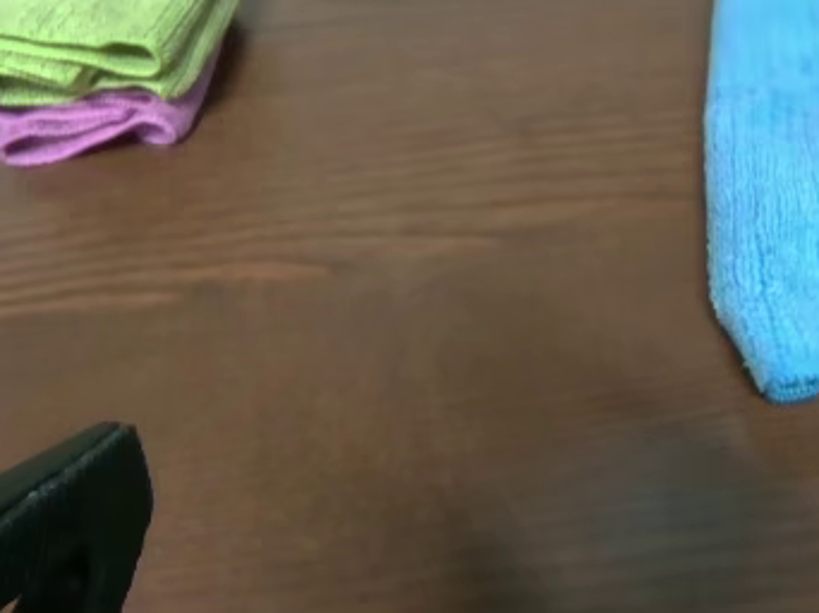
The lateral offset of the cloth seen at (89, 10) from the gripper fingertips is 20.6 cm to the left.
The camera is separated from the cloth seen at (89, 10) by 39.1 cm.
